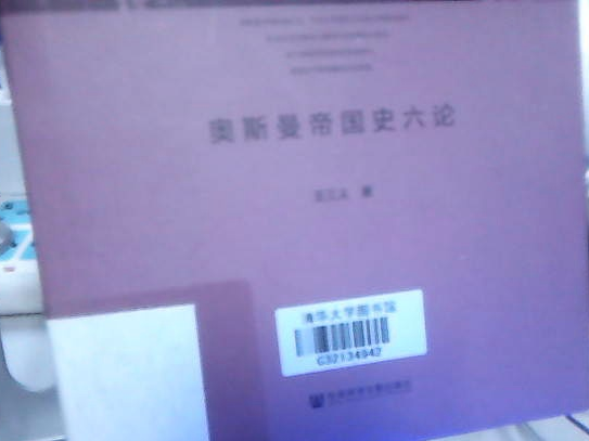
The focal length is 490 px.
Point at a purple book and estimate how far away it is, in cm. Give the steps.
Pixel: (293, 217)
Opposite edges: (37, 250), (586, 220)
Apparent size = sqrt((586 - 37)**2 + (250 - 220)**2) = 550 px
True size ~ 14.7 cm
Depth = focal length * true size / apparent size = 490 * 14.7 / 550 = 13.1 cm
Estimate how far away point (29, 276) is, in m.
0.34
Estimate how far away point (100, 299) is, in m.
0.12
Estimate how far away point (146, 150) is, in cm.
11.8
